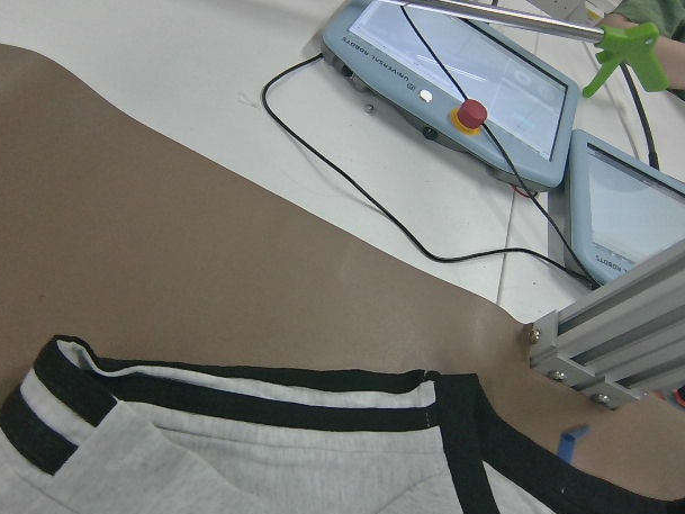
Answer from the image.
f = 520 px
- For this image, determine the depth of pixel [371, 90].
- 564 millimetres
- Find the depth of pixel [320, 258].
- 299 millimetres
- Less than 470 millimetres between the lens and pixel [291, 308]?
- yes
